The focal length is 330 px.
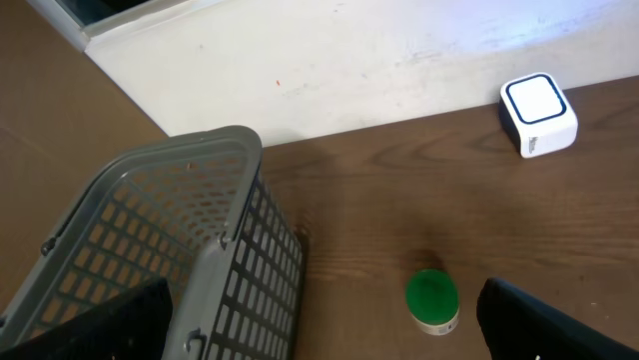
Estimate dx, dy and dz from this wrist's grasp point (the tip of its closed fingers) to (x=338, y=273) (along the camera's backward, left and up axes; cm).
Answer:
(-46.4, -3.0, -12.6)

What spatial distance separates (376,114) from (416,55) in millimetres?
156

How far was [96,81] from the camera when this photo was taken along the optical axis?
664 millimetres

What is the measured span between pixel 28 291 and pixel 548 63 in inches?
33.65

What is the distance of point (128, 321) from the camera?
77 millimetres

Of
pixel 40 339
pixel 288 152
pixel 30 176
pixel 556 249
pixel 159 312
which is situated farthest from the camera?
pixel 288 152

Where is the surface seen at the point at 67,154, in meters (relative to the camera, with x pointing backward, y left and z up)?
(-0.587, 0.466, 0.048)

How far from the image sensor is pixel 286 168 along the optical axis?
29.72 inches

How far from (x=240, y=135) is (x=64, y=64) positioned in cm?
45.9

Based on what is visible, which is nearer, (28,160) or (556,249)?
(556,249)

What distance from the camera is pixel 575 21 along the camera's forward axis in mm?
520

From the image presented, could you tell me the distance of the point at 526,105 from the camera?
53.8cm

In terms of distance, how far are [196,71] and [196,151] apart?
296mm

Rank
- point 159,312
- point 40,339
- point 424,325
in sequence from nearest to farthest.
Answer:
point 40,339 < point 159,312 < point 424,325

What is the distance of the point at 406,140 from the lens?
680mm

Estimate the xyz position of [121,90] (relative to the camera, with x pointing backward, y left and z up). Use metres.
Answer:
(-0.719, 0.449, 0.201)

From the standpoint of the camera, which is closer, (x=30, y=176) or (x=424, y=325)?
(x=424, y=325)

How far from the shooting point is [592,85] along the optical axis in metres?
0.601

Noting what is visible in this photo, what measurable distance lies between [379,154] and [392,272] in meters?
0.257

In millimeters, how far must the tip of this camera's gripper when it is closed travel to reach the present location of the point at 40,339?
63

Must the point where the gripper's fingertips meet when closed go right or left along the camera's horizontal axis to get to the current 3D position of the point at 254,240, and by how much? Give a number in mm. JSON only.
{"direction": "left", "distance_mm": 80}

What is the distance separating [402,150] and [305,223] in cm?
24.9

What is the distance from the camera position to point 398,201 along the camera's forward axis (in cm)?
60.2

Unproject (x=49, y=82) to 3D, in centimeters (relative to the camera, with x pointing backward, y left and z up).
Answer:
(-58.0, 49.3, 17.7)

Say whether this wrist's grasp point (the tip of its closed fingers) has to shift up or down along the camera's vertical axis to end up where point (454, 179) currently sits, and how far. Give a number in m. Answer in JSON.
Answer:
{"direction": "up", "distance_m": 0.036}

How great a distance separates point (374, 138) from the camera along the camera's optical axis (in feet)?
2.346

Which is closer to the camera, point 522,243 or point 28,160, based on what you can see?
point 522,243
